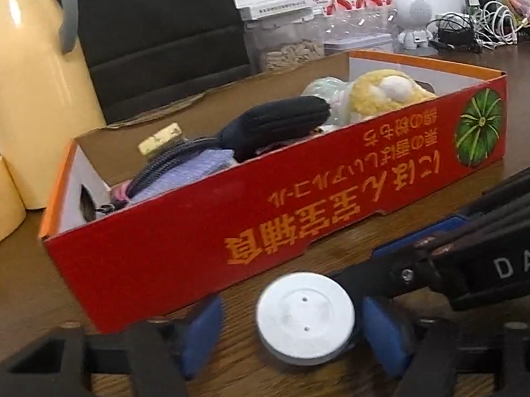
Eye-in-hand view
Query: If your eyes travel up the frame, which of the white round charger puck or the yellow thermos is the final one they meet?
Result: The yellow thermos.
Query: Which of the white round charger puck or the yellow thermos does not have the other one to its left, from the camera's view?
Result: The yellow thermos.
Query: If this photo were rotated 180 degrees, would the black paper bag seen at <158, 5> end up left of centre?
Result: No.
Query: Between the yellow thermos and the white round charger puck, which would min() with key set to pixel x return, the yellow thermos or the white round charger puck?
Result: The yellow thermos.
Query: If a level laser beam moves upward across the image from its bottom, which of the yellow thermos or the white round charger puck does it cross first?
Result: The white round charger puck.
